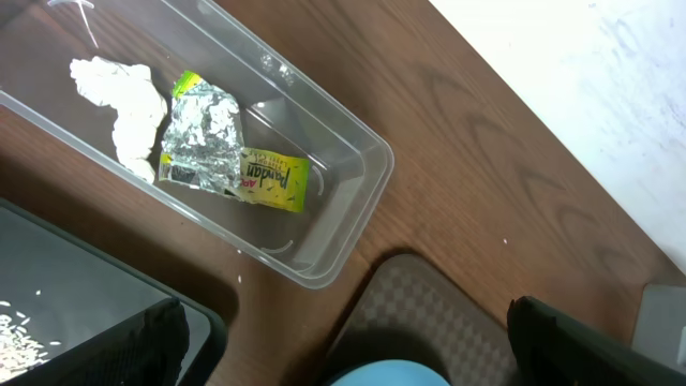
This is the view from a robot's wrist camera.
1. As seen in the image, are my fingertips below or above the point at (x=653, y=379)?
In the image, the fingertips are above the point at (x=653, y=379).
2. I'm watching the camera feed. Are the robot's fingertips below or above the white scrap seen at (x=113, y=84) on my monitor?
The robot's fingertips appear below the white scrap seen at (x=113, y=84) in the image.
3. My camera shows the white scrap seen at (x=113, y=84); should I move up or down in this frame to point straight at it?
Go up.
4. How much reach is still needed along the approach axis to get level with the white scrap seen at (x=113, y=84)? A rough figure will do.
Roughly 202 mm.
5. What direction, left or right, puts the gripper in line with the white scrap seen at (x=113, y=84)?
Left, that's it.
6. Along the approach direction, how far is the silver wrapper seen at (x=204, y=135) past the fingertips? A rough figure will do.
Looks like 211 mm.
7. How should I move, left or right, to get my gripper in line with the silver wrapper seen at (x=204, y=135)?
The answer is left.
